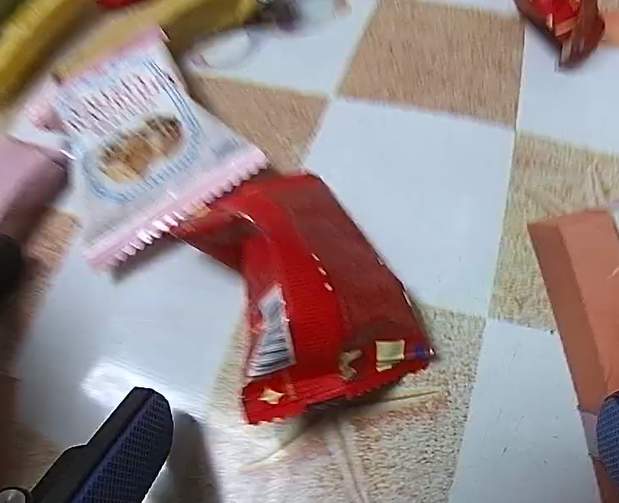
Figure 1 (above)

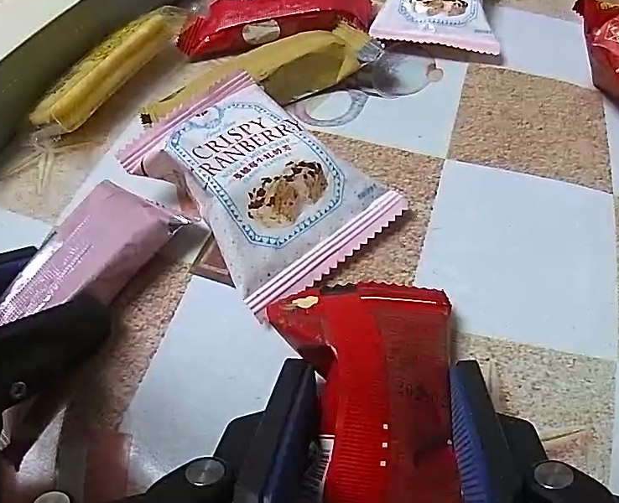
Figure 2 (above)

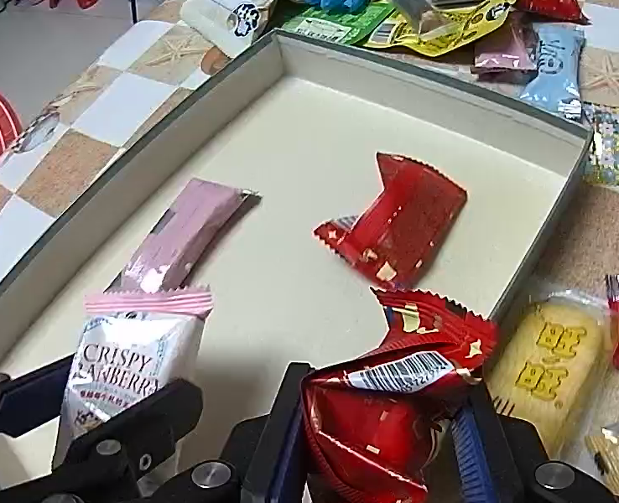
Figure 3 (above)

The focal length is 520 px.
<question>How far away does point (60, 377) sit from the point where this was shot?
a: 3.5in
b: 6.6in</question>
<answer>b</answer>
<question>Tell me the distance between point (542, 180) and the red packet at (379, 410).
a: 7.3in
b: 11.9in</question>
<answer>a</answer>
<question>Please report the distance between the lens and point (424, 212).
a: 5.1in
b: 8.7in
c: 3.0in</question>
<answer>b</answer>
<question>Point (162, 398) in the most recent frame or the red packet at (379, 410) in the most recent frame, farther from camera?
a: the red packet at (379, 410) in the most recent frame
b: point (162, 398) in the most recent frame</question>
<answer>b</answer>
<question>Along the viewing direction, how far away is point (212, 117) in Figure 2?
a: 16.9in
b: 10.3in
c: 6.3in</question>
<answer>c</answer>
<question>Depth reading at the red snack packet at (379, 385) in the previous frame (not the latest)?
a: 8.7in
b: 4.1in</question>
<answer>b</answer>
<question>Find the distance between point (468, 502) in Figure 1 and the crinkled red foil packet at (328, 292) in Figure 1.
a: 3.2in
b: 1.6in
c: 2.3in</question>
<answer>c</answer>
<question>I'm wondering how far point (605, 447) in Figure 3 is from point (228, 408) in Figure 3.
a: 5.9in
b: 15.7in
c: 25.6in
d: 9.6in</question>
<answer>a</answer>
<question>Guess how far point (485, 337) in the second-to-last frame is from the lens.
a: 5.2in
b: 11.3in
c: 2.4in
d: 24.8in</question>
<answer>a</answer>
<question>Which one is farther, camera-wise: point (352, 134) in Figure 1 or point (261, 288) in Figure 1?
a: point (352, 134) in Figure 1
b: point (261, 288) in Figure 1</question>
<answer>a</answer>
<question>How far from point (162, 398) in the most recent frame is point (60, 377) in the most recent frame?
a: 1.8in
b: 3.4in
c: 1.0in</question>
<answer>a</answer>
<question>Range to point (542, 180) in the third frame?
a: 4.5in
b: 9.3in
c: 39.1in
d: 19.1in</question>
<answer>b</answer>
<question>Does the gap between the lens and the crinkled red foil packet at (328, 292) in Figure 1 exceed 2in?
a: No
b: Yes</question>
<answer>b</answer>
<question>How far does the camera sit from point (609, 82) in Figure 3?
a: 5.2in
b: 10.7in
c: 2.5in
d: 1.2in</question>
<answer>b</answer>
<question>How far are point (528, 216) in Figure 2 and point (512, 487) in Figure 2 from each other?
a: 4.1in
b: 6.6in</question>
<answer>a</answer>
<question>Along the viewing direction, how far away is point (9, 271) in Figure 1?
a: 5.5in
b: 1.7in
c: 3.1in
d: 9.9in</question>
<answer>a</answer>
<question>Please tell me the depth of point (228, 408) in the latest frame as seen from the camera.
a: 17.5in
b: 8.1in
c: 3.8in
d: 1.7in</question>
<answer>b</answer>
